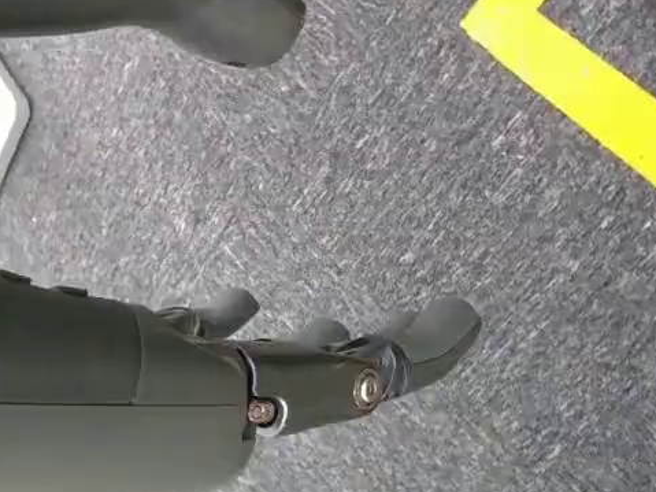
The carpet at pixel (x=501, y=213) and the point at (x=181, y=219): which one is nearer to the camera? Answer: carpet at pixel (x=501, y=213)
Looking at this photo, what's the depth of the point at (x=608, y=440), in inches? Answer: 21.7
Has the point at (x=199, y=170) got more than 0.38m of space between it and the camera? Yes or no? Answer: Yes
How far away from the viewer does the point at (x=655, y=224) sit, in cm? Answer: 50.8
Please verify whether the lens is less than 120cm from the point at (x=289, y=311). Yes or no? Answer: Yes
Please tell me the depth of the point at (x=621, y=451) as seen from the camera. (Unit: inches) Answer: 21.5
